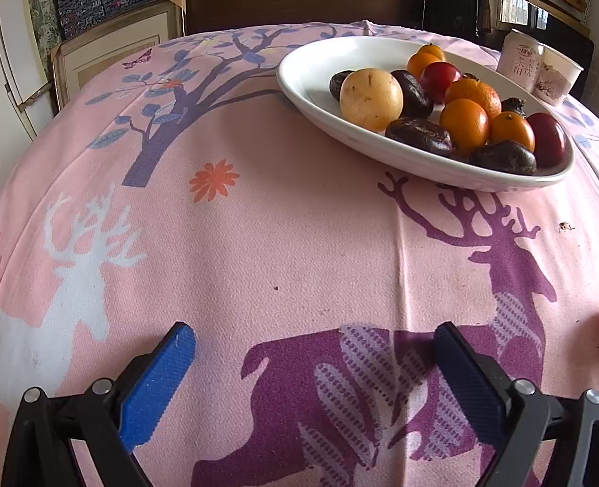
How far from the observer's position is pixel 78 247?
0.141 meters

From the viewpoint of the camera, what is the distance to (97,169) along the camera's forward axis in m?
0.185

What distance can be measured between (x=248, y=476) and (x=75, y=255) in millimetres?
151

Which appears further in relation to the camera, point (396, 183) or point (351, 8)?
point (351, 8)

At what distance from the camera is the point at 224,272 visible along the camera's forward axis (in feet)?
0.431

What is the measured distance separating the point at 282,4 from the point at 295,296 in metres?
1.095

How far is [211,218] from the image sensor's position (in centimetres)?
15.1

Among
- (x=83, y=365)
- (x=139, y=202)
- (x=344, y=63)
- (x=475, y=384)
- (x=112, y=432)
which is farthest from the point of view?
(x=344, y=63)

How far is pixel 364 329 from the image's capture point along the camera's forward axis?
114mm

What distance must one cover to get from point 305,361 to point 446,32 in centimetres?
117.1

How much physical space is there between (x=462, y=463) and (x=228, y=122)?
253mm

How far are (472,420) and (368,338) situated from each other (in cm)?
5.4

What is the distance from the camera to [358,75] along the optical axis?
154 millimetres

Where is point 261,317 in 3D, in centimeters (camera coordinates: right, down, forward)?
(-1.6, 3.1, 11.9)

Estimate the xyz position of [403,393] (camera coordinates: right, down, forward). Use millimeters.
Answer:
(40, 58, 97)

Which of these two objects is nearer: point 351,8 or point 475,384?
point 475,384

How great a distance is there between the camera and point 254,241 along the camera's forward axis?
141mm

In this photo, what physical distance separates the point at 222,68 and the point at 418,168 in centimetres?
26.6

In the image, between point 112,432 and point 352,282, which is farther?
point 352,282

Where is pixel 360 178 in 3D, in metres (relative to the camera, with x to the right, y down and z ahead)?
(0.036, -0.038, 0.165)

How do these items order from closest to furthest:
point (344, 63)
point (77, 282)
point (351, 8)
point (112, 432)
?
1. point (112, 432)
2. point (77, 282)
3. point (344, 63)
4. point (351, 8)

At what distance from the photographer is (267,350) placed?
110 mm

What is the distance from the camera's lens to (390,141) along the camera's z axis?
128 mm
